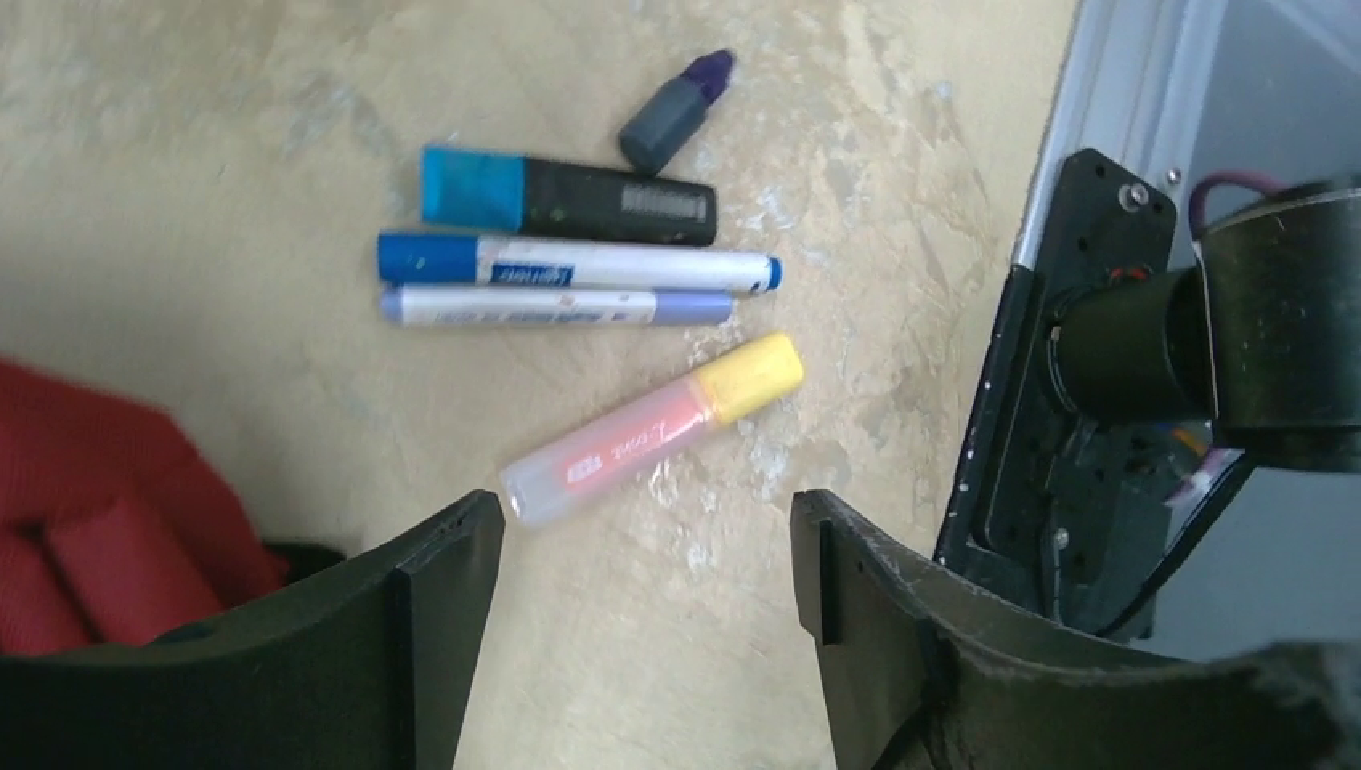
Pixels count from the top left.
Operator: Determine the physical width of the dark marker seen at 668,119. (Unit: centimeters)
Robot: 2.0 cm
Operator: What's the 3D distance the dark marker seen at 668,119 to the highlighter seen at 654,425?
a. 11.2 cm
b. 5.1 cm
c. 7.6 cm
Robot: a
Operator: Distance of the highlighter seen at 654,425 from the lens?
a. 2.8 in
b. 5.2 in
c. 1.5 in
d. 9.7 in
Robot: d
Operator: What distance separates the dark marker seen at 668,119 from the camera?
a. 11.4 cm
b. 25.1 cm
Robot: b
